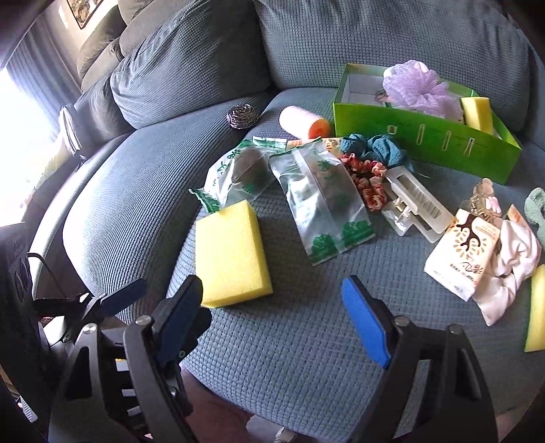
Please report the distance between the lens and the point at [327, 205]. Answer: About 176 mm from the camera.
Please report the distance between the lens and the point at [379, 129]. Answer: About 207 mm from the camera.
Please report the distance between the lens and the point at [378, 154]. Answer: About 194 mm from the camera.
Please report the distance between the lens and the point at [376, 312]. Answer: About 77 mm from the camera.
